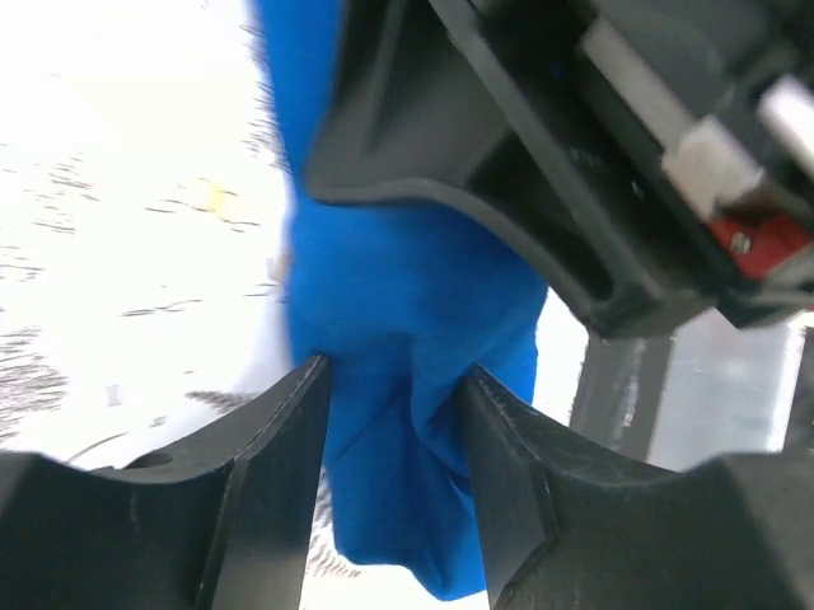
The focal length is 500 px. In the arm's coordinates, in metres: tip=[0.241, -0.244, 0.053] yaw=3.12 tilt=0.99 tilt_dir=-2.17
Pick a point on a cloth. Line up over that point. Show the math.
Cloth: pixel (411, 295)
Going straight down, the gripper lands at: (392, 369)
Error right in the picture ≈ 0.000 m
Error up in the picture ≈ 0.023 m
Picture right, in the arm's axes = (cos(yaw), sin(yaw)) = (cos(3.12), sin(3.12)) = (-1.000, 0.022)
Picture up, in the arm's axes = (-sin(yaw), cos(yaw)) = (-0.022, -1.000)
Move = error right * picture right + error up * picture up = 0.000 * (-1.000, 0.022) + 0.023 * (-0.022, -1.000) = (-0.001, -0.023) m
Target = tip + move = (0.241, -0.244) + (-0.001, -0.023) = (0.240, -0.267) m
Distance to move = sqrt((-0.001)^2 + (-0.023)^2) = 0.023 m
Already lined up (within 0.02 m)? 0.023 >= 0.02, so no
